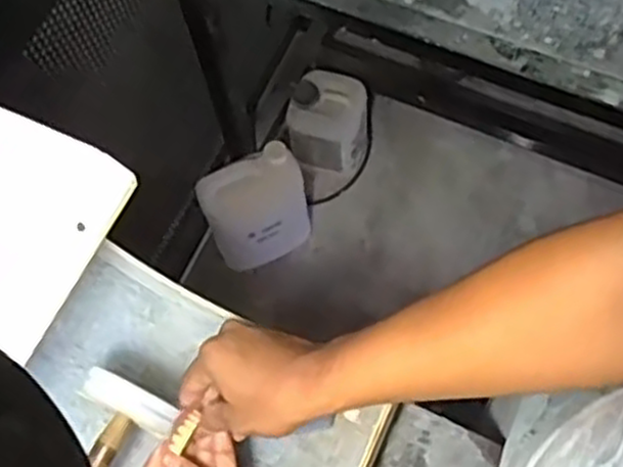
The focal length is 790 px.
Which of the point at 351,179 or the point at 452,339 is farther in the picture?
the point at 351,179

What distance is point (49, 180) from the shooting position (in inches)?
18.63

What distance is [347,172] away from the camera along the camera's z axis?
156.7 centimetres

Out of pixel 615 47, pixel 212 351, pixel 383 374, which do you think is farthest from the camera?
pixel 615 47

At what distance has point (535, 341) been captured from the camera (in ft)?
1.498

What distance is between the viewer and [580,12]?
89.1 cm

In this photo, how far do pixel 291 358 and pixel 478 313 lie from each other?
0.152 m

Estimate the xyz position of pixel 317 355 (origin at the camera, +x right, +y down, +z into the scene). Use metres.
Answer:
(0.004, 0.085, 0.558)

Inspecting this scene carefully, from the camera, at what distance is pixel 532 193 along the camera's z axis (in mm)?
1567

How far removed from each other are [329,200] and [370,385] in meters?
1.090

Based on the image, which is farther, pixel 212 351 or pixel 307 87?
pixel 307 87

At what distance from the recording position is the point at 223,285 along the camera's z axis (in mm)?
1568

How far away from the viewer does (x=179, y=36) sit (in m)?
1.092

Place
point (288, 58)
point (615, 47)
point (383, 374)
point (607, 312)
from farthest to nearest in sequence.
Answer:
point (288, 58), point (615, 47), point (383, 374), point (607, 312)

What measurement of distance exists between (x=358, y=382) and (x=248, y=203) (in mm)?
853

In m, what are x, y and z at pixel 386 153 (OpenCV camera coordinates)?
(0.156, -0.167, 1.646)

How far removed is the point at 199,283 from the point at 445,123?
582 millimetres

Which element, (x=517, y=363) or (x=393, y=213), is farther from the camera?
(x=393, y=213)

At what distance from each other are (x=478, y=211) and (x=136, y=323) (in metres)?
0.915

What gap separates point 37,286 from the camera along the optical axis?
45.7cm

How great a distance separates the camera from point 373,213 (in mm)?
1626

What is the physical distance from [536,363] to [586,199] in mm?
1172

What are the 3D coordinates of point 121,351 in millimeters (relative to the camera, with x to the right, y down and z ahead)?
(-179, 110, 756)
